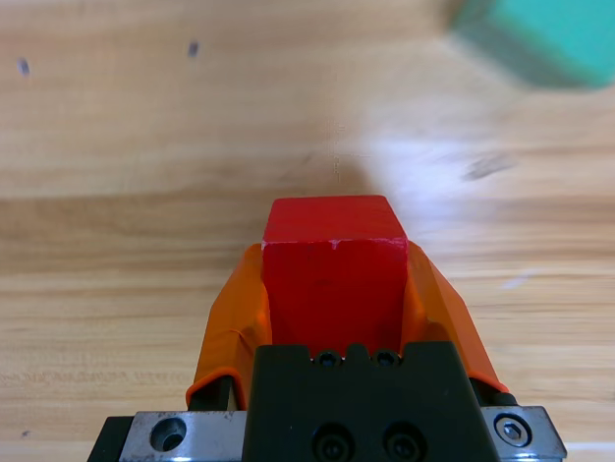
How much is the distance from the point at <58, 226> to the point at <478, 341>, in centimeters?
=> 17.3
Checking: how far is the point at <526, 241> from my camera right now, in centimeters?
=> 16.3
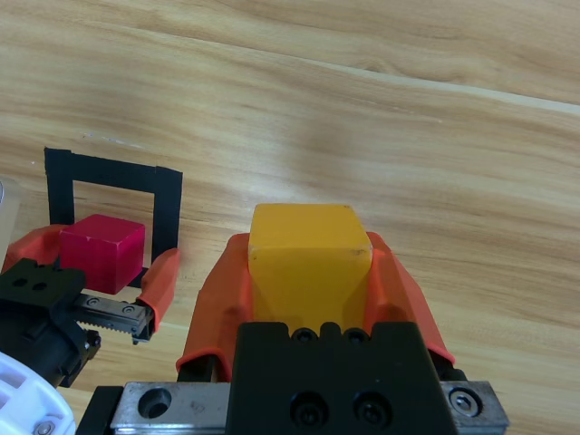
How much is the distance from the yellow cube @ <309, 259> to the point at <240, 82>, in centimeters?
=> 16.1
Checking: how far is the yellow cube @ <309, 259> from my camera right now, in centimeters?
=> 11.6
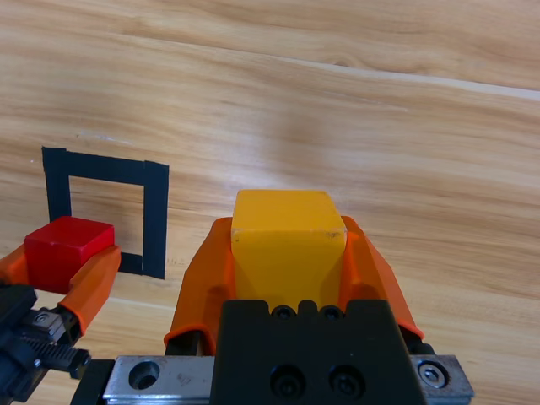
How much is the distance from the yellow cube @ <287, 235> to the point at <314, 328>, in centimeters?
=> 4.4
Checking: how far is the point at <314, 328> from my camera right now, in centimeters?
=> 7.5
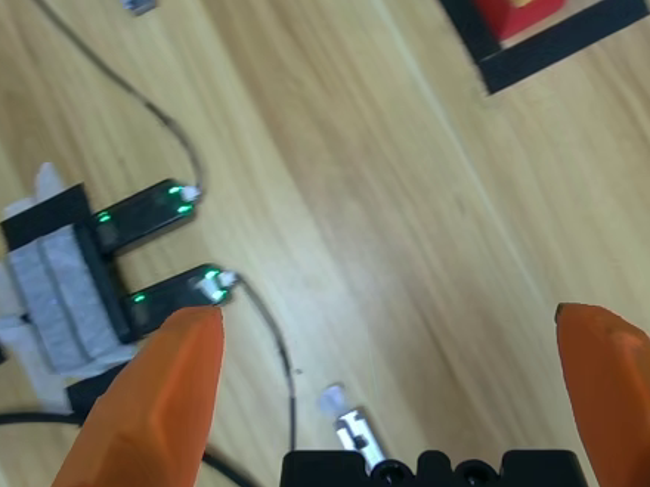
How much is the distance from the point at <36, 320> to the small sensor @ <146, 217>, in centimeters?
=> 8.2
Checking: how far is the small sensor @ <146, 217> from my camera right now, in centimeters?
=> 32.8
